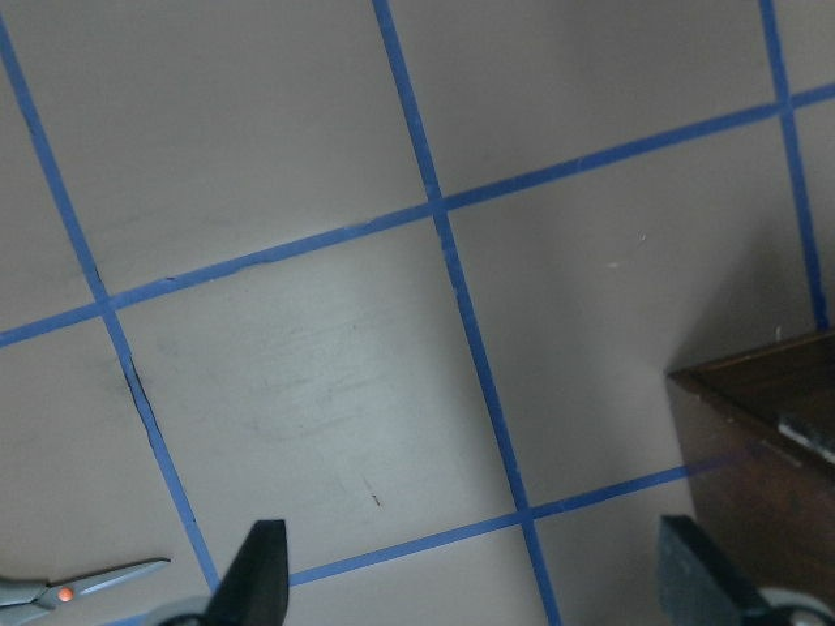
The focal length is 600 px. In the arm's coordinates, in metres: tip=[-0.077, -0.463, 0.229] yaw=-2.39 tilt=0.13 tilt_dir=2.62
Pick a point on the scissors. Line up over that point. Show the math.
Scissors: at (28, 600)
Going straight down, the gripper lands at: (425, 318)
Error right in the image ≈ -0.282 m
Error up in the image ≈ -0.196 m
Image right, in the arm's axes = (cos(yaw), sin(yaw)) = (cos(-2.39), sin(-2.39)) = (-0.731, -0.683)
Image up, in the arm's axes = (-sin(yaw), cos(yaw)) = (0.683, -0.731)
Move = error right · image right + error up · image up = -0.282 · (-0.731, -0.683) + (-0.196) · (0.683, -0.731) = (0.072, 0.336) m
New position = tip + move = (-0.077, -0.463) + (0.072, 0.336) = (-0.005, -0.127) m
Length of the move = √(0.072² + 0.336²) = 0.344 m
Lined up to begin with (within 0.02 m)? 0.344 ≥ 0.02, so no
